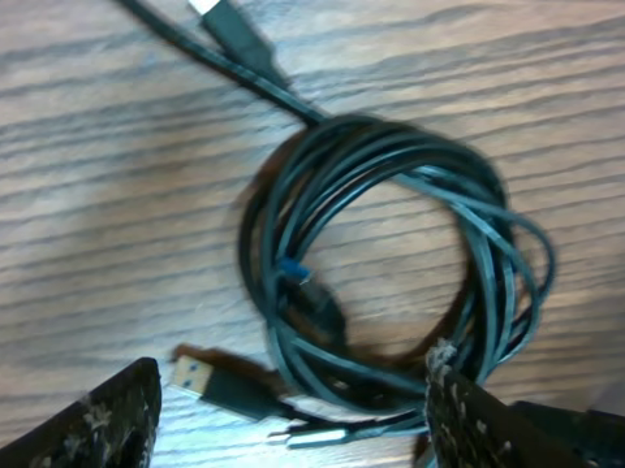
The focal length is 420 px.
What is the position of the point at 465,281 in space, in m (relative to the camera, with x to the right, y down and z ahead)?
(0.065, 0.020, 0.183)

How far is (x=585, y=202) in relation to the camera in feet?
0.62

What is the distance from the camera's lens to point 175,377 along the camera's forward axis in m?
0.16

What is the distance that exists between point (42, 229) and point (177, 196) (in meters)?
0.05

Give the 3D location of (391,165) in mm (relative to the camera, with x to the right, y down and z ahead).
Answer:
(26, -23, 143)

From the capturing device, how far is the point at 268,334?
0.468ft

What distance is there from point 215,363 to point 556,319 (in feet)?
0.51

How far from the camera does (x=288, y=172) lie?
0.14 meters

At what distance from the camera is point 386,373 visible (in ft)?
0.51

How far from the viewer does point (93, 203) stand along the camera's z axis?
0.464 ft

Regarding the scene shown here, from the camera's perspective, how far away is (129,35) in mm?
134

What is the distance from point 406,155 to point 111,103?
10.0 centimetres

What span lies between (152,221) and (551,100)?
164 millimetres

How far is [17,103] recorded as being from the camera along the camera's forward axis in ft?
0.43

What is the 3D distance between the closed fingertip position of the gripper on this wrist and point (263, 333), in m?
0.07

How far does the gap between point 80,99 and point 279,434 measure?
0.487ft

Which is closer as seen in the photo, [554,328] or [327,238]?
[327,238]

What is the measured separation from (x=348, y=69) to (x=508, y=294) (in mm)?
108

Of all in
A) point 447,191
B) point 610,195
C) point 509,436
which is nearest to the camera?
point 509,436

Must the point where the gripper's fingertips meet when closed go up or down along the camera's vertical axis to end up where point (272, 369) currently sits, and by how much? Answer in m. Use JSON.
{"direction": "down", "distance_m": 0.021}

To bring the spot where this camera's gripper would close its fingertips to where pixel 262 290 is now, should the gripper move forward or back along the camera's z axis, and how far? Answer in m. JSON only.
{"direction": "forward", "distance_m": 0.046}

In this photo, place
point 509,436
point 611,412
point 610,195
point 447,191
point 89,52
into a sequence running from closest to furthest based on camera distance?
point 509,436 < point 89,52 < point 447,191 < point 610,195 < point 611,412

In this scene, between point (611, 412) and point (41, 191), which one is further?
point (611, 412)

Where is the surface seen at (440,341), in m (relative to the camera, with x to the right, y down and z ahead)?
(0.055, 0.046, 0.183)

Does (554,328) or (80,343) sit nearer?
(80,343)

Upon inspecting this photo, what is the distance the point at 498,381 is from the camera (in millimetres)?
199

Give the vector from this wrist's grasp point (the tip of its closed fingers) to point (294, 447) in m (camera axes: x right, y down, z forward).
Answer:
(-0.004, 0.052, 0.074)
